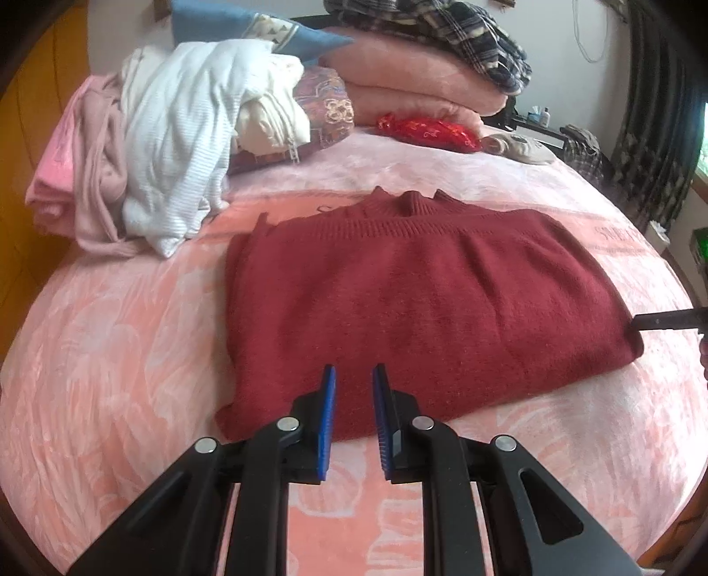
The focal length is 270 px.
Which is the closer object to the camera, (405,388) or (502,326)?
(405,388)

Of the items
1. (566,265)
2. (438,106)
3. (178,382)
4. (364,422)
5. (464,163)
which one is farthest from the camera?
(438,106)

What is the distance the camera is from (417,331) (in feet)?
0.755

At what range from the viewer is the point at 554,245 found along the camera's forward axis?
0.982ft

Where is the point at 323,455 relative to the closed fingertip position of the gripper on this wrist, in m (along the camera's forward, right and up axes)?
(-0.064, -0.008, -0.008)

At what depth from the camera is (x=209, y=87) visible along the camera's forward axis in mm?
288

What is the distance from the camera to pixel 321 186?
44.1cm

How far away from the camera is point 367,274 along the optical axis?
0.271 metres

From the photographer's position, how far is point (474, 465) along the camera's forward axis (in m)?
0.062

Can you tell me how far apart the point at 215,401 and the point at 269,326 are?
0.280 feet

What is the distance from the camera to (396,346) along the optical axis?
0.224 meters

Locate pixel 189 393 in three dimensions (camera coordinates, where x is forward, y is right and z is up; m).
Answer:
(0.209, -0.152, -0.085)

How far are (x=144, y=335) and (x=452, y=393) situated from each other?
1.097 feet

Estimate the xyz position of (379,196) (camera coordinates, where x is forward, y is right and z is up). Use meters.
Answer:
(0.396, 0.041, 0.162)

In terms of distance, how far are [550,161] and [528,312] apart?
2.418 ft

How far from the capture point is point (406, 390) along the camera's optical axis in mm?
201

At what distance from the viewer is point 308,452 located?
2.62 inches

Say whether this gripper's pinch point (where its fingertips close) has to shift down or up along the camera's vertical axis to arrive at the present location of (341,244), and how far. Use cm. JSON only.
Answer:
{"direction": "up", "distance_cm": 10.0}

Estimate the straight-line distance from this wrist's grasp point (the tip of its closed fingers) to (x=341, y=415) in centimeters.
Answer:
8.2

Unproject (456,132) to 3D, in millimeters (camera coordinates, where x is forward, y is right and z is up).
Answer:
(599, 283, 461)

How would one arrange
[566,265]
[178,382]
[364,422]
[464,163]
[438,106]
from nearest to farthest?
[364,422] < [178,382] < [566,265] < [464,163] < [438,106]

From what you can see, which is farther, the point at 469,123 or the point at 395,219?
the point at 469,123

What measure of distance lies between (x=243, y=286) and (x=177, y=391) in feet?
0.409

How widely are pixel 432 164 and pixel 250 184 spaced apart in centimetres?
38.6

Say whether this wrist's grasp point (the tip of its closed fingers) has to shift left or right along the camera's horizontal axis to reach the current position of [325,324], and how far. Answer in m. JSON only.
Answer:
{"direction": "left", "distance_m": 0.024}

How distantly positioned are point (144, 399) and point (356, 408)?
213 millimetres

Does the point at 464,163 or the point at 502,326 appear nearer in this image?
the point at 502,326
